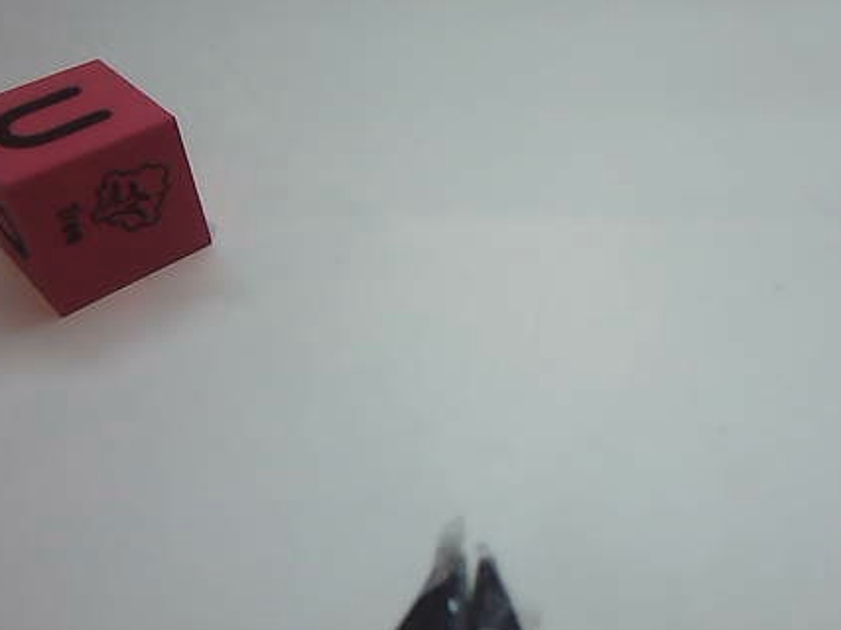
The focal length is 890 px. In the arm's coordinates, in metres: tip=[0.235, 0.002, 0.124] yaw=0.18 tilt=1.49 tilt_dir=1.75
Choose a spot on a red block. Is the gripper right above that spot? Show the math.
Red block: pixel (73, 162)
Where the gripper would land: below the image
Error right in the image ~ -0.128 m
Error up in the image ~ 0.155 m
Image right, in the arm's axes = (cos(yaw), sin(yaw)) = (cos(0.18), sin(0.18)) = (0.984, 0.179)
Image up, in the arm's axes = (-sin(yaw), cos(yaw)) = (-0.179, 0.984)
Move = error right * image right + error up * image up = -0.128 * (0.984, 0.179) + 0.155 * (-0.179, 0.984) = (-0.154, 0.130) m
New position = tip + move = (0.235, 0.002) + (-0.154, 0.130) = (0.081, 0.132) m
Length of the move = sqrt((-0.154)**2 + 0.130**2) = 0.202 m
Lined up (within 0.02 m)? 0.202 >= 0.02, so no
